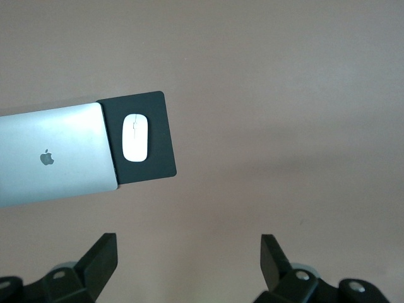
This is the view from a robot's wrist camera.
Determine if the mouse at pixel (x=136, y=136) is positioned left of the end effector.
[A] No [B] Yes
B
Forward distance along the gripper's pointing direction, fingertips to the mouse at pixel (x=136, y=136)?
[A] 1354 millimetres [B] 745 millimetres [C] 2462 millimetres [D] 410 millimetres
D
